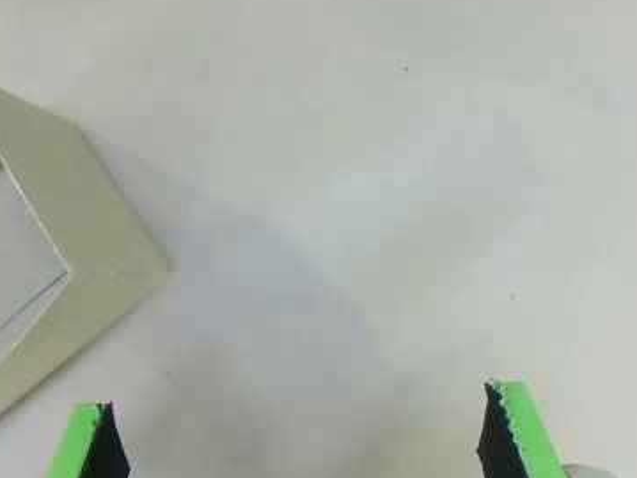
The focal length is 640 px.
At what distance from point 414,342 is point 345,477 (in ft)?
0.190

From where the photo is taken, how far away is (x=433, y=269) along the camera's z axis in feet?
0.772

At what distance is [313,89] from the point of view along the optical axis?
0.800 feet

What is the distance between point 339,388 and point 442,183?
3.35 inches

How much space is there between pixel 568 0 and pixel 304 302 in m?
0.161

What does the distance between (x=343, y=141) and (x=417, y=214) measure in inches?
1.54

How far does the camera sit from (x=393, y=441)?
232mm

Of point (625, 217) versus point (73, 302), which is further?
point (625, 217)

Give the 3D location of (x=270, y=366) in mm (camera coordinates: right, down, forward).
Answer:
(-18, 48, 239)

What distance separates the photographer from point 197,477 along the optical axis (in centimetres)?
23.9

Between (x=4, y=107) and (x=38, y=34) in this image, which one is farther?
(x=38, y=34)

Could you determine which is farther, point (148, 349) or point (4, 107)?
point (148, 349)

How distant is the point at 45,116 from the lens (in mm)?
221

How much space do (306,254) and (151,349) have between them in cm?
7.1

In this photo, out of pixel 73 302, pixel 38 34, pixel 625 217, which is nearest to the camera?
pixel 73 302

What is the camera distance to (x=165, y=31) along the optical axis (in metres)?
0.252

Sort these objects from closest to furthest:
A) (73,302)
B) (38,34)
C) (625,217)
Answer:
(73,302), (625,217), (38,34)

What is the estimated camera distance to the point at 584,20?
0.235 m

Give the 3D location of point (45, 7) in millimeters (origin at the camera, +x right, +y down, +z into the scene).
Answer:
(-122, -104, 258)

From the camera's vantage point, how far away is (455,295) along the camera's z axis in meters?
0.234

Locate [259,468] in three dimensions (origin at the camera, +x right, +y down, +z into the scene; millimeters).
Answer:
(-22, 88, 237)

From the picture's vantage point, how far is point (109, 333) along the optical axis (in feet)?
0.806

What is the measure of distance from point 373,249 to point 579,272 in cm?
7.9
